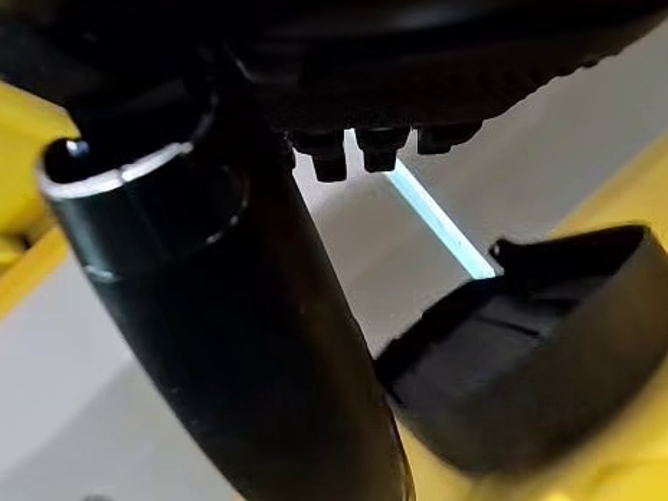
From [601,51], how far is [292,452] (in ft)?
0.255

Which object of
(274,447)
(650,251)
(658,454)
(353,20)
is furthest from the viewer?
(650,251)

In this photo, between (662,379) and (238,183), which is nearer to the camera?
(238,183)

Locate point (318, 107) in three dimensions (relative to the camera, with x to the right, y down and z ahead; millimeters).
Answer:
(-2, -21, 65)

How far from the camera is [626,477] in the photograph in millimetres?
135

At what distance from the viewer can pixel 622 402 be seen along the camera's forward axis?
6.46 inches

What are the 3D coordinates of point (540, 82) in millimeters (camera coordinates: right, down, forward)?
(30, -24, 64)

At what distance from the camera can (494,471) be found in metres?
0.181

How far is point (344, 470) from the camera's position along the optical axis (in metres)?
0.083

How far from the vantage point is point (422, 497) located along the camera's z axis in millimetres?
209

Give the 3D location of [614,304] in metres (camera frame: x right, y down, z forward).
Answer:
(0.112, 0.022, 0.170)

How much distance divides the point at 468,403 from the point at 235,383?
0.455ft

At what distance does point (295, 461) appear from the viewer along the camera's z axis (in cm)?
7.8

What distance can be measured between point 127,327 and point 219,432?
0.023 meters

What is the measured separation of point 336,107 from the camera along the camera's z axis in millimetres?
66

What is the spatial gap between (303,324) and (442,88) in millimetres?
41

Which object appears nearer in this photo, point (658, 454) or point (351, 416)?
point (351, 416)

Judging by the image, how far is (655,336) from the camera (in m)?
0.169

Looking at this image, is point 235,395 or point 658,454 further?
point 658,454

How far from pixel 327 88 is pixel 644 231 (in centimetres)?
20.0

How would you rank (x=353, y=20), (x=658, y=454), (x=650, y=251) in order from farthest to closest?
(x=650, y=251) > (x=658, y=454) > (x=353, y=20)

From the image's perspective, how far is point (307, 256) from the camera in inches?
2.74

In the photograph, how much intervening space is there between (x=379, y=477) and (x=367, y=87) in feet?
0.254
